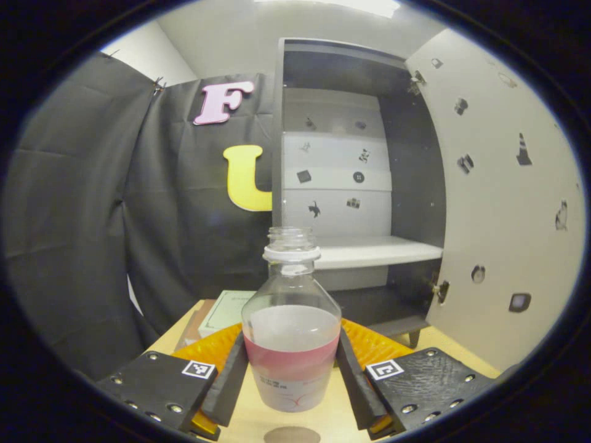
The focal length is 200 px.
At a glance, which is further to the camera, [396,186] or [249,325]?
[396,186]

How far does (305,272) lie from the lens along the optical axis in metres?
0.10

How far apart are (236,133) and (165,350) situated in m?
1.00

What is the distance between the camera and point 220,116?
0.78 meters

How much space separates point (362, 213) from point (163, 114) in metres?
1.12

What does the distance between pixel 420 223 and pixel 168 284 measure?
99.2cm

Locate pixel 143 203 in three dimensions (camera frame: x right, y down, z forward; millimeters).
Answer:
(-683, -94, 691)

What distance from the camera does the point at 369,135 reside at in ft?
2.02

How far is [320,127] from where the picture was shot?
0.61 meters

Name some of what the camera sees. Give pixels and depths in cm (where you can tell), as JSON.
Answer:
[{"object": "brown coaster", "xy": [292, 435]}, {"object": "wooden table", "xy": [441, 341]}, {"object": "white shelf", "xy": [377, 251], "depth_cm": 39.8}, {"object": "cabinet door", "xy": [505, 203]}]

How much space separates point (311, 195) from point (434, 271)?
17.14 inches

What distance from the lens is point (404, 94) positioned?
0.41 m

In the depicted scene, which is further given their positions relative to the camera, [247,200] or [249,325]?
[247,200]

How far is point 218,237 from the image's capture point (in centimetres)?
75.3

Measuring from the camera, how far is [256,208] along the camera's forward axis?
76.3 cm

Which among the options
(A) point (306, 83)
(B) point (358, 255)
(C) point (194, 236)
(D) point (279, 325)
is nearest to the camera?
(D) point (279, 325)

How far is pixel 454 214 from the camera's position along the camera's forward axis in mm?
313

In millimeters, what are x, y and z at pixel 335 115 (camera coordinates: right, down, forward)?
(148, -436, 610)
